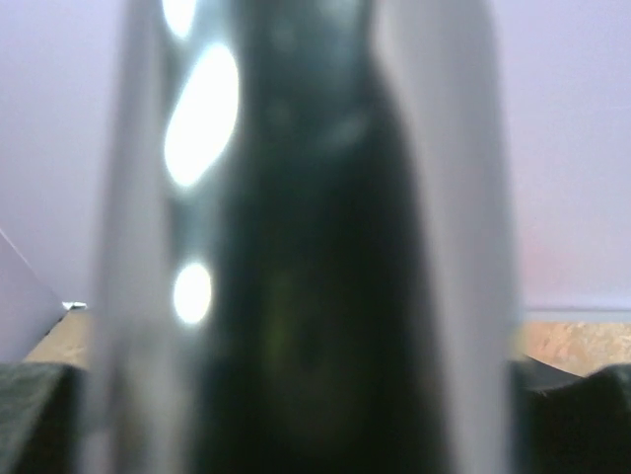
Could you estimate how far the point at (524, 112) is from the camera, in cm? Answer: Roughly 38.5 cm.
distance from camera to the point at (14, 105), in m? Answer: Roughly 0.561 m.
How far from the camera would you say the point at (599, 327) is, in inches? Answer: The depth is 17.7 in.
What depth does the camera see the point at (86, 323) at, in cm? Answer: 72.7 cm or so.
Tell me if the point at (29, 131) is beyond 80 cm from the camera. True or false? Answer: False
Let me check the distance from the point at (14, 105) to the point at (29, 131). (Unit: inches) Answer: The distance is about 1.4 in.
